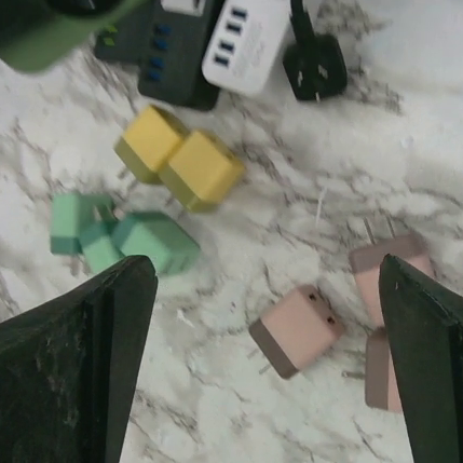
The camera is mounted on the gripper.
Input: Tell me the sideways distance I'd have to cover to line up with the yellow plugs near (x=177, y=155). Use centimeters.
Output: Left 6.4 cm
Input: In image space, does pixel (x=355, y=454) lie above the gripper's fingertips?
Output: No
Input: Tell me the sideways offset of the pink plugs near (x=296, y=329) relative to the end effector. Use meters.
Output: Right 0.014 m
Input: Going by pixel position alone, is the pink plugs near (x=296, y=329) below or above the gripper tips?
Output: Below
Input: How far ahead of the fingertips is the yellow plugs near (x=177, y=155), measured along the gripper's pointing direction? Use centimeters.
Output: 14.8 cm
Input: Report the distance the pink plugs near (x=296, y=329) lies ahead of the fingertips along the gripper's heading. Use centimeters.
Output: 4.3 cm
